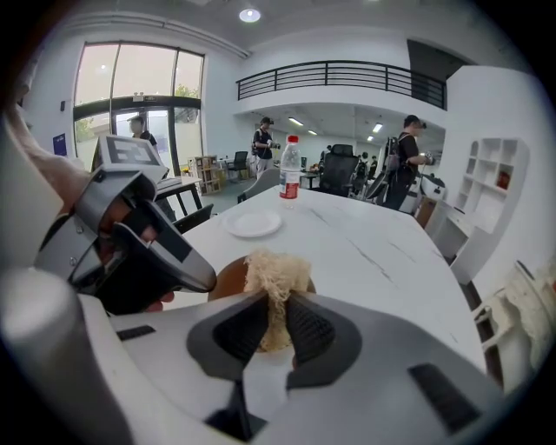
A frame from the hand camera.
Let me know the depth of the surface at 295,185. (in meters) I'd estimate 0.393 m.
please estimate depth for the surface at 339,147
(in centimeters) Approximately 161.7 cm.
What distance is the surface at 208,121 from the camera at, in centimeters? I'd estimate 297.3 cm.
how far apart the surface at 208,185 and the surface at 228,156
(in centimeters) Just about 189.4 cm.
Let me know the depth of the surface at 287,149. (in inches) Around 13.9 in.
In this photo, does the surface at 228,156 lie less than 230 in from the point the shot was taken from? yes
